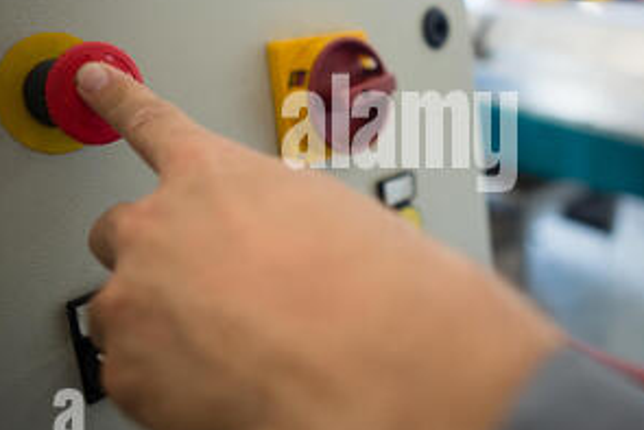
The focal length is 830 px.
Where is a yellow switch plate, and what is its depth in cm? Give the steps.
Location: (297, 79)
Opposite edges: (291, 158), (304, 38)
Size in the image = sqrt((304 - 291)^2 + (158 - 38)^2) = 121 px
Actual size: about 6.3 cm
Depth = focal length * actual size / size in the image = 830 * 6.3 / 121 = 43.2 cm
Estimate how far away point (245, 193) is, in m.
0.27
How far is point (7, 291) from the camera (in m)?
0.36
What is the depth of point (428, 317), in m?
0.23
